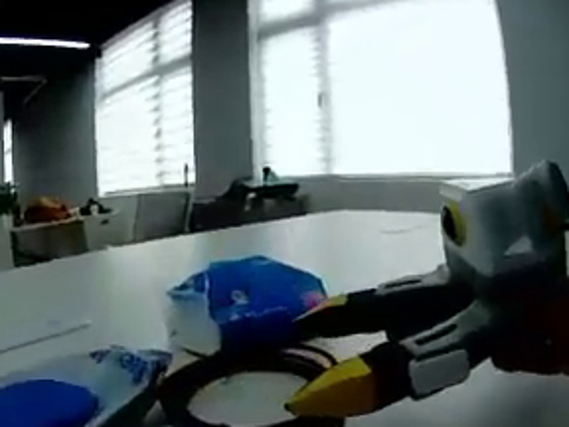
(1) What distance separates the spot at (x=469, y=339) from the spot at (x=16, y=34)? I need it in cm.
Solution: 483.7 centimetres
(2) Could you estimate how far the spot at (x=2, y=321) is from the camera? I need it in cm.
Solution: 46.8 centimetres
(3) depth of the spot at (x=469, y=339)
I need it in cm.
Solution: 18.9 centimetres
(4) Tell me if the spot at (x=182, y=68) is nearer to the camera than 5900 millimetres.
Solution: yes
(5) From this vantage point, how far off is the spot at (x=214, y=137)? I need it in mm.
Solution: 3339 millimetres
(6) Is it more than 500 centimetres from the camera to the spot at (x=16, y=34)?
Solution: no
